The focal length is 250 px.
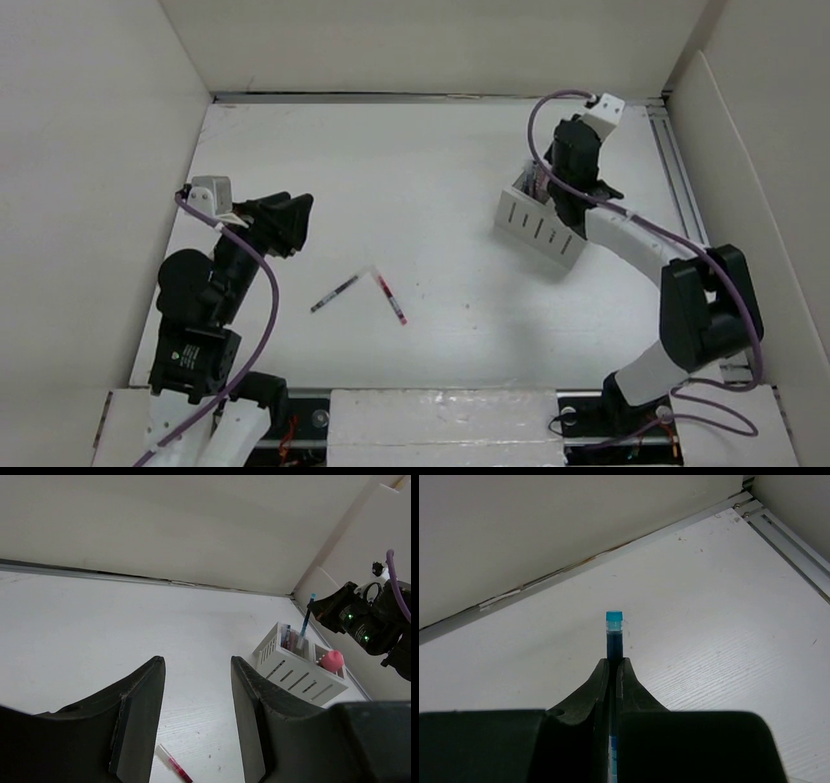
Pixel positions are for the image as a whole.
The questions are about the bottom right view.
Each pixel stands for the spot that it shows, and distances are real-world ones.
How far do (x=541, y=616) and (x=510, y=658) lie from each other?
8.0 centimetres

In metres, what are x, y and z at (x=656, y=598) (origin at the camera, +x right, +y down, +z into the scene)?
(0.046, -0.049, 0.387)

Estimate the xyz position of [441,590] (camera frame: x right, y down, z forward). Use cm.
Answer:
(-30.8, -6.8, 42.0)

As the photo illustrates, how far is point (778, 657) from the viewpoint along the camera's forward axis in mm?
312

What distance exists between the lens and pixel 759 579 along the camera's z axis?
0.367 m

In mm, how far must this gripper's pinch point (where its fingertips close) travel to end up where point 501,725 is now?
117

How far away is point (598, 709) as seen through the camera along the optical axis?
77mm

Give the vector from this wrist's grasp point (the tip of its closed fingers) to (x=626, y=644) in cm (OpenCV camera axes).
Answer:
(0.7, -0.1, 21.2)

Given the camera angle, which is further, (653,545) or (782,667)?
(653,545)

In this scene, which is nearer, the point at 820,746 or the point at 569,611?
the point at 820,746

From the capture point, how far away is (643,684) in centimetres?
33.0

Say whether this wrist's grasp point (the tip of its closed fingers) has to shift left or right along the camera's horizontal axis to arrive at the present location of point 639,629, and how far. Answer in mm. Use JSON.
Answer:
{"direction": "right", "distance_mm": 24}

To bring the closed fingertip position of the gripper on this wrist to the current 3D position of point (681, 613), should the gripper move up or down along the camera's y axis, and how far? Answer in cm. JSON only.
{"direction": "up", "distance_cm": 4.4}

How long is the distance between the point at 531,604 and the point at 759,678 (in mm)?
361

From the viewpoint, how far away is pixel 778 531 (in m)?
0.411

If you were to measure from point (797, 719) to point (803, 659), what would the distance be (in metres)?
0.074

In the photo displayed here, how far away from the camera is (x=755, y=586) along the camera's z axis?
364mm

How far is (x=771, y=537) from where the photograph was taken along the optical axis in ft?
1.331

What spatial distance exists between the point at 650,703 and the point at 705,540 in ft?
1.322

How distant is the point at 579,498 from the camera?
384mm

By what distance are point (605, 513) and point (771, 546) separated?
0.270 meters

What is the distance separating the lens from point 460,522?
1.152ft

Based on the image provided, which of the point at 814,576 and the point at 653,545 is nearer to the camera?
the point at 814,576

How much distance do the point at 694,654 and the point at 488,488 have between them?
1.146ft

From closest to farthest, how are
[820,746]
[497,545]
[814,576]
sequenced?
[820,746] < [814,576] < [497,545]

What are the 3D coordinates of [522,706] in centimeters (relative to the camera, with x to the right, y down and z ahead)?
(-14.2, 10.4, 34.8)

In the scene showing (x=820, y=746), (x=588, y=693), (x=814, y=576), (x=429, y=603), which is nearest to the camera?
(x=588, y=693)
